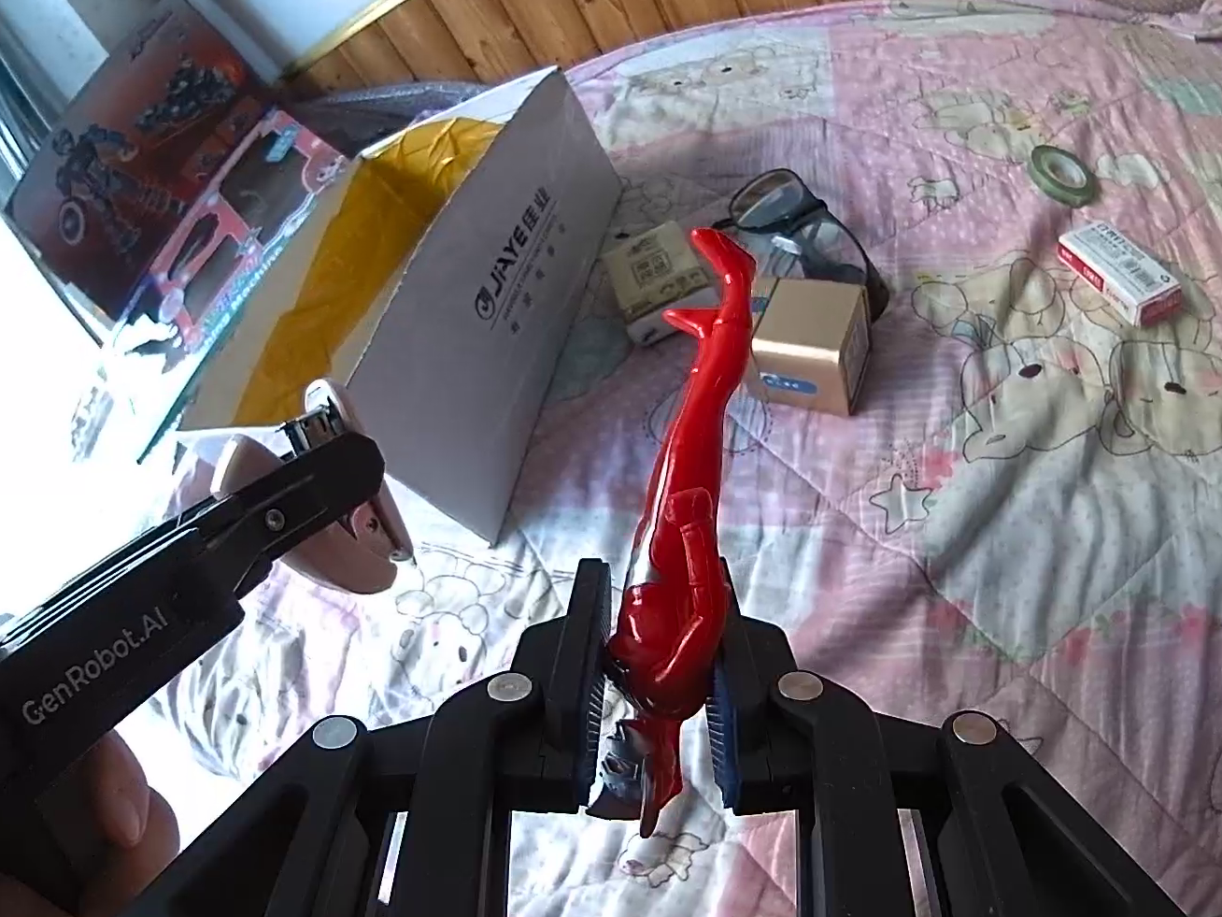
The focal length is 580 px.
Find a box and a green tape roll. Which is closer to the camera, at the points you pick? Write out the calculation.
Box: at (811, 336), depth ≈ 23.6 cm
Green tape roll: at (1060, 176), depth ≈ 27.0 cm
Depths: 23.6 < 27.0
Closer to the camera: box
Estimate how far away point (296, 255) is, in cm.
39.8
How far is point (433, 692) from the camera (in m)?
0.260
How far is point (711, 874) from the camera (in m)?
0.171
